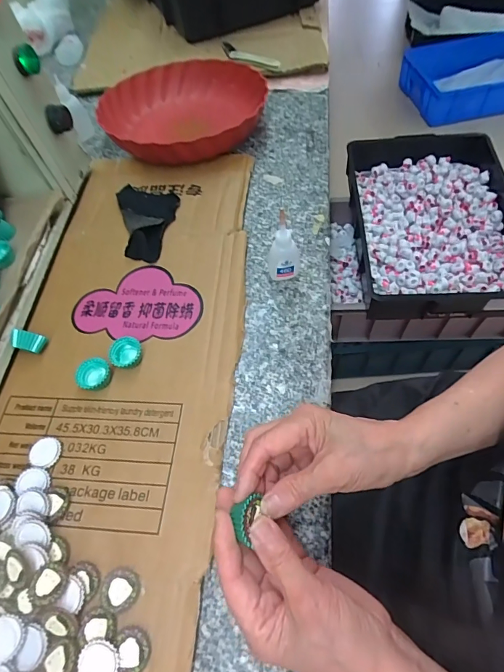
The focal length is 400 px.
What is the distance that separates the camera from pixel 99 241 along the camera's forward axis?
19.88 inches

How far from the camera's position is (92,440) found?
14.64 inches

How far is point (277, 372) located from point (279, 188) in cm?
27.7

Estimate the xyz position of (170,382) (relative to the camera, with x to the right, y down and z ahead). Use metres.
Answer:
(-0.080, 0.045, 0.398)

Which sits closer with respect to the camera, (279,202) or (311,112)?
(279,202)

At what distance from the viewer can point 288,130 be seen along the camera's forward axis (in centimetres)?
61.4

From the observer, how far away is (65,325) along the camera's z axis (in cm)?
44.1

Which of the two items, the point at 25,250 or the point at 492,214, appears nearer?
the point at 25,250

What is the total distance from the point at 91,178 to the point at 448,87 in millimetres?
1971

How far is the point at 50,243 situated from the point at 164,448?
29.4 cm

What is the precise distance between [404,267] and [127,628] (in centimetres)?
76.6

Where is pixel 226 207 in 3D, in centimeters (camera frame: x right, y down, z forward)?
(-3.2, -16.2, 51.0)

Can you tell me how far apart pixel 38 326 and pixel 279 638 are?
371 mm

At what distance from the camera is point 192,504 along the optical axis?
0.336 m

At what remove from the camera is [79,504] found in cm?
34.1

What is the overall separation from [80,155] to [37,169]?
0.288 ft

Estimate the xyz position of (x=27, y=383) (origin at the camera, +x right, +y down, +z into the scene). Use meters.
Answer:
(-0.226, 0.048, 0.408)

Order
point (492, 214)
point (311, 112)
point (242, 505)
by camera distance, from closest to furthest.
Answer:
1. point (242, 505)
2. point (311, 112)
3. point (492, 214)

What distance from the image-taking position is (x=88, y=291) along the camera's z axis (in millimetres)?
463

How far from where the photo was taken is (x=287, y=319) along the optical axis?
0.433 meters

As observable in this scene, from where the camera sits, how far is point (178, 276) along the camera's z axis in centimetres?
46.3

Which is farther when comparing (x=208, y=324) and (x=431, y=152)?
(x=431, y=152)

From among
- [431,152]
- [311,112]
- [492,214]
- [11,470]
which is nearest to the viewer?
[11,470]
